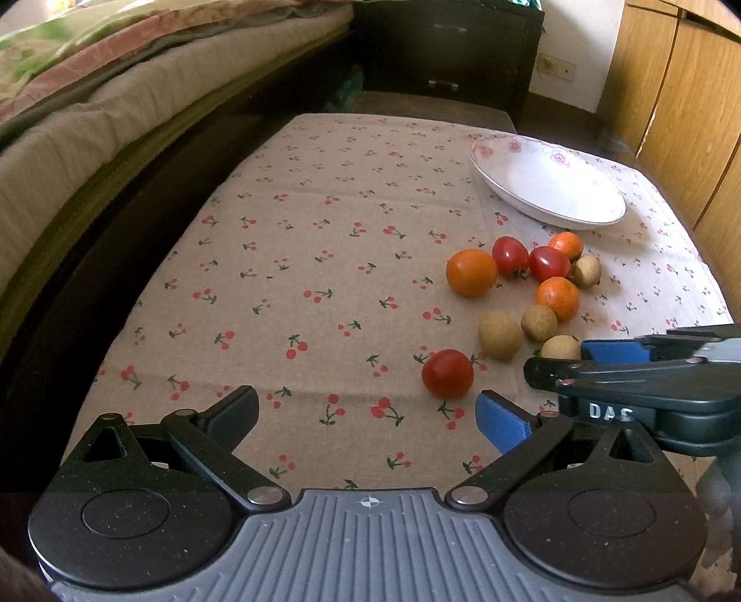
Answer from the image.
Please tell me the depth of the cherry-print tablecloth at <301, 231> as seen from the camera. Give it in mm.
Approximately 278mm.

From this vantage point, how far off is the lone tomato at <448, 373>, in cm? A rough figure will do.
Its depth is about 18cm.

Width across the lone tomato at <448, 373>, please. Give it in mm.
Something like 29mm.

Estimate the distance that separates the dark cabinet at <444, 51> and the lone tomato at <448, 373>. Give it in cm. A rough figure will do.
Looks like 107cm.

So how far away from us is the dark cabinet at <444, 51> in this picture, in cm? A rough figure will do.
Close to 83cm.

